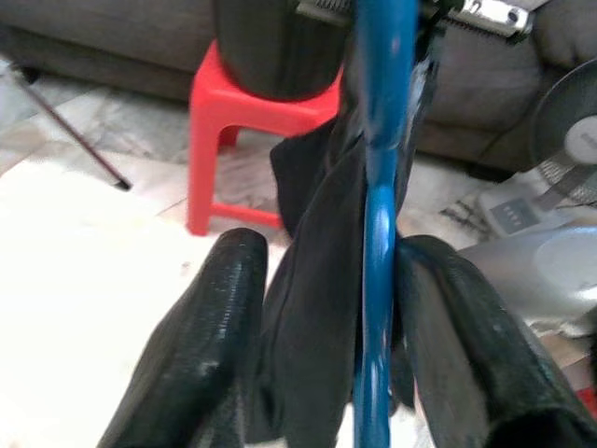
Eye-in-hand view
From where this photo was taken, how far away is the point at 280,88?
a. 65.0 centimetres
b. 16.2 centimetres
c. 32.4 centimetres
a. 65.0 centimetres
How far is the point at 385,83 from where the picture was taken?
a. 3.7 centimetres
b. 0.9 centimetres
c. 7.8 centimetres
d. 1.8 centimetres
c. 7.8 centimetres
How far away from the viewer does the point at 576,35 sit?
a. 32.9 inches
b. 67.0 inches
a. 32.9 inches
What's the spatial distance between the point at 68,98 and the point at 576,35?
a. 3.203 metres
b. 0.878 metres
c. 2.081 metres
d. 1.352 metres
d. 1.352 metres
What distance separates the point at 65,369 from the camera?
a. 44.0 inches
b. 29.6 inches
b. 29.6 inches
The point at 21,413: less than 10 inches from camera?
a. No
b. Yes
a. No
